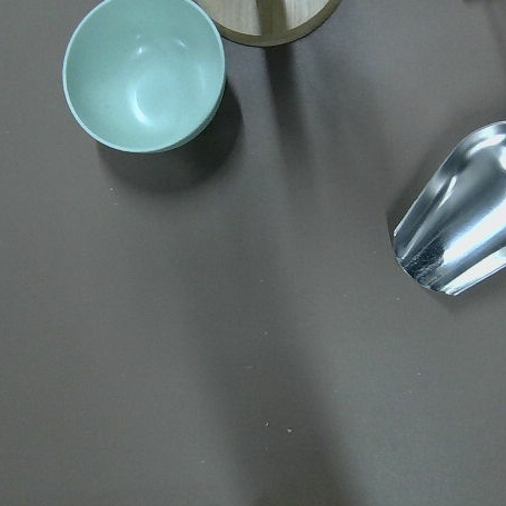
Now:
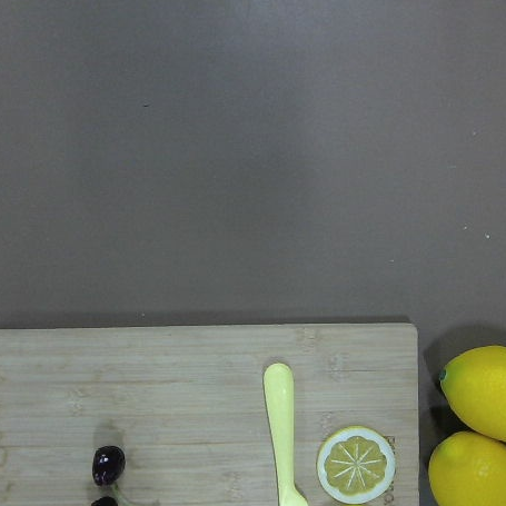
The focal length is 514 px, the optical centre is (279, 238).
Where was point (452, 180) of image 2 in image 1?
[249, 380]
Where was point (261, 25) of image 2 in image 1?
[69, 261]
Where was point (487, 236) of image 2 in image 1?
[289, 430]
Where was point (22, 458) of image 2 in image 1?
out of view
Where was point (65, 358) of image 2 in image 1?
out of view
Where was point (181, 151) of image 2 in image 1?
[14, 379]
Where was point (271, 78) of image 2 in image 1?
[81, 306]
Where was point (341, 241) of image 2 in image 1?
[156, 448]
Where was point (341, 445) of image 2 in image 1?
out of view
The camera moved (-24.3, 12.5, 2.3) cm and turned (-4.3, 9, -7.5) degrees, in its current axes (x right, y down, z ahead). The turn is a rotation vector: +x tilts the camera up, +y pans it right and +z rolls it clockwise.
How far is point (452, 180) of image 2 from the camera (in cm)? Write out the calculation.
Match in image 1: (249, 380)
Lens distortion: small
Corrected for the turn = (249, 380) rotated by (4.3, -9, 7.5) degrees = (152, 332)
Parallax in x = 152 - 452 = -300 px
Pixels from centre = 152 - 279 = -127 px
Depth = (focal length * move right - pixels from centre * move ahead) / parallax = (514 * (-24.3) - (-127) * 2.3) / (-300) = (-12490.2 - (-292.1)) / (-300) = -12198.1 / (-300) = 40.7 cm
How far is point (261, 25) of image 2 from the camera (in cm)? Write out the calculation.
Match in image 1: (69, 261)
Lens distortion: small
Corrected for the turn = (69, 261) rotated by (4.3, -9, 7.5) degrees = (-32, 187)
Parallax in x = -32 - 261 = -293 px
Pixels from centre = -32 - 279 = -311 px
Depth = (focal length * move right - pixels from centre * move ahead) / parallax = (514 * (-24.3) - (-311) * 2.3) / (-293) = (-12490.2 - (-715.3)) / (-293) = -11774.9 / (-293) = 40.2 cm
